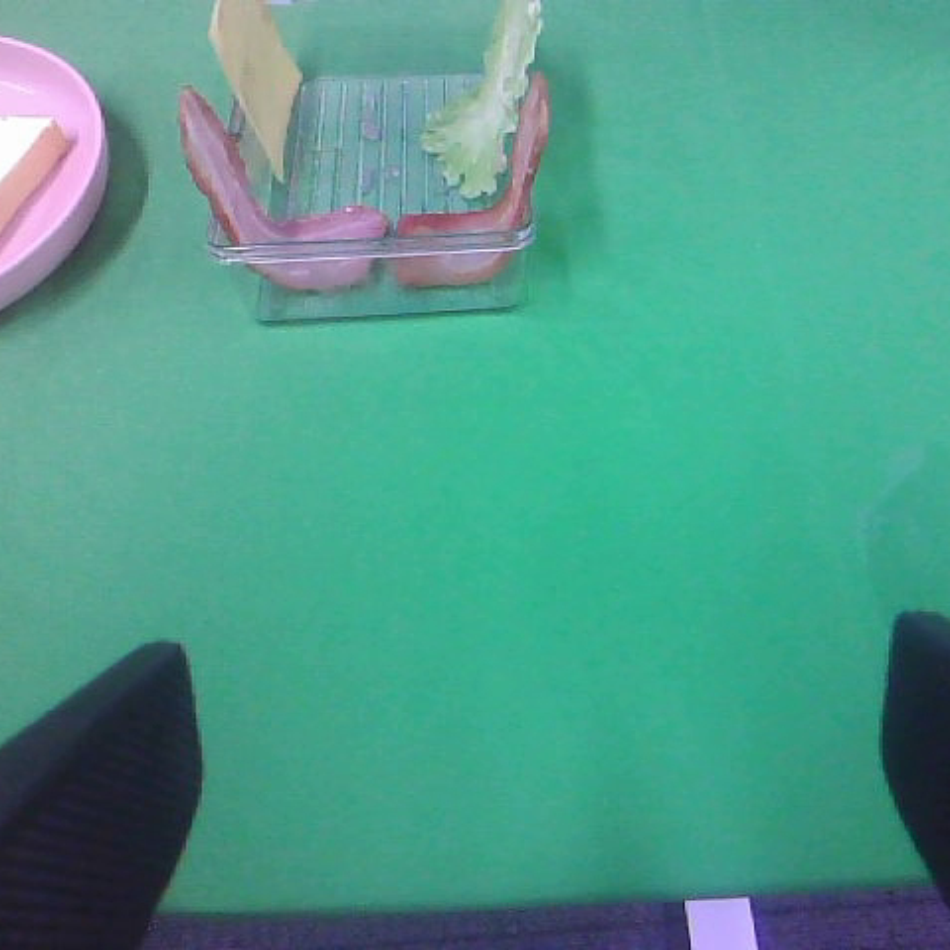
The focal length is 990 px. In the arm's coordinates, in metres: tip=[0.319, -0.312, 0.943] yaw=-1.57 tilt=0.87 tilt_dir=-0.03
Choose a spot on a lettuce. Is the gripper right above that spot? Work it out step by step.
Lettuce: at (491, 97)
Spot straight below the gripper: (486, 874)
Gap right in the image: about 0.000 m
Gap up in the image: about 0.349 m
Image right, in the arm's axes = (cos(yaw), sin(yaw)) = (cos(-1.57), sin(-1.57)) = (0.001, -1.000)
Image up, in the arm's axes = (-sin(yaw), cos(yaw)) = (1.000, 0.001)
Move = gap right * image right + gap up * image up = 0.000 * (0.001, -1.000) + 0.349 * (1.000, 0.001) = (0.349, 0.000) m
New position = tip + move = (0.319, -0.312) + (0.349, 0.000) = (0.668, -0.312) m
Length of the move = sqrt(0.349^2 + 0.000^2) = 0.349 m
Lined up (within 0.02 m)? 0.349 >= 0.02, so no
